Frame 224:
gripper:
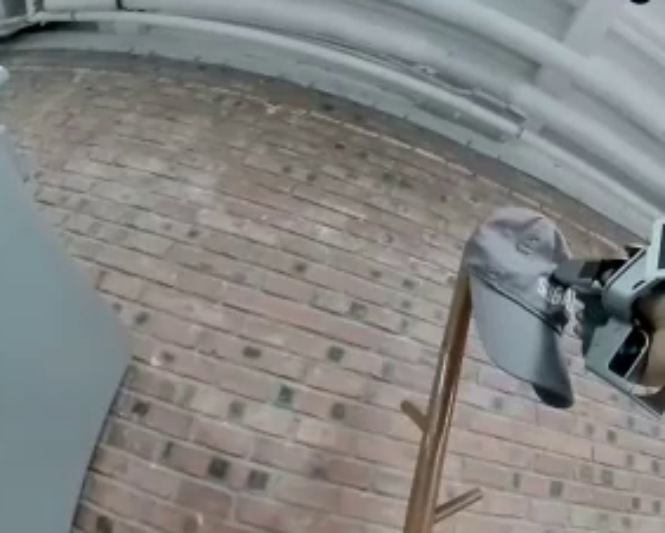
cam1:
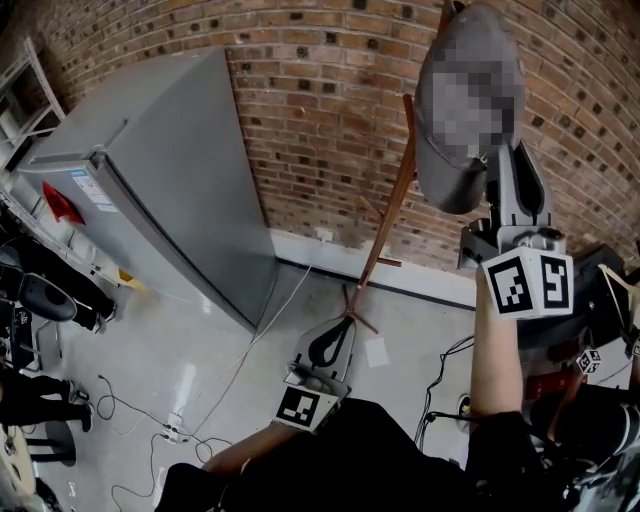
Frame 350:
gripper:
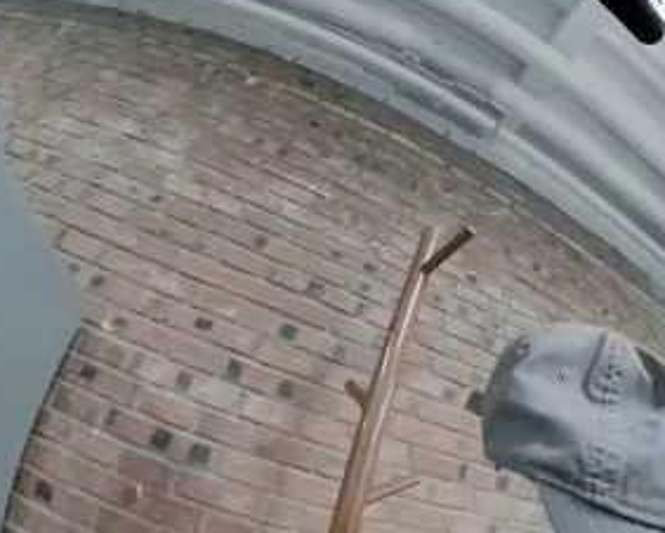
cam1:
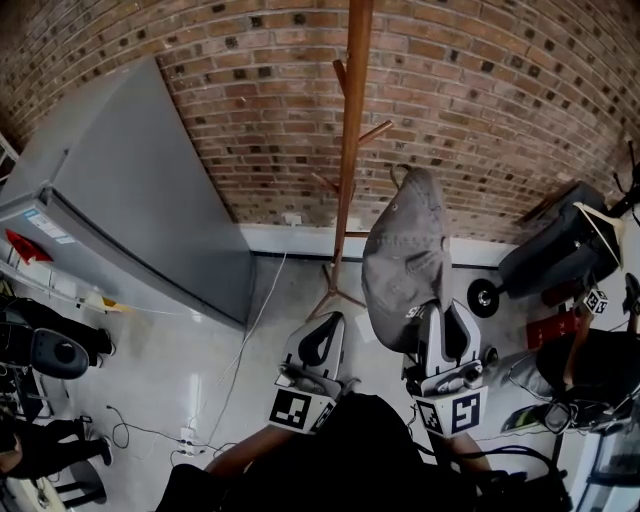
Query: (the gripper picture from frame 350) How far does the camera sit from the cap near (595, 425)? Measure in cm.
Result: 11.8
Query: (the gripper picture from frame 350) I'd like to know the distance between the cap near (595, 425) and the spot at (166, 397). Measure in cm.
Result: 76.1
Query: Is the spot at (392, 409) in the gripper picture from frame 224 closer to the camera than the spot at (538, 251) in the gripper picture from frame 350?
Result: yes
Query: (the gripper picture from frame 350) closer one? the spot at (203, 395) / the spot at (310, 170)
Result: spot at (203, 395)
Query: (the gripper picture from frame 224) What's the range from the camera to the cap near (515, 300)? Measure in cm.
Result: 31.5
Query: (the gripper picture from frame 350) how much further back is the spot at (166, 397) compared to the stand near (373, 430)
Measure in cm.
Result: 32.8
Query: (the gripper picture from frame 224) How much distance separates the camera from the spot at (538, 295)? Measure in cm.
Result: 31.2
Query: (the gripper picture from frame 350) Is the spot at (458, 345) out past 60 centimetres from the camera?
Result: yes
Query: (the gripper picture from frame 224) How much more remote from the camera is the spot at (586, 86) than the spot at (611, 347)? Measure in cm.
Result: 71.0
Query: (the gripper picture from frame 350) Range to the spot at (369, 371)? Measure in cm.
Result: 78.7
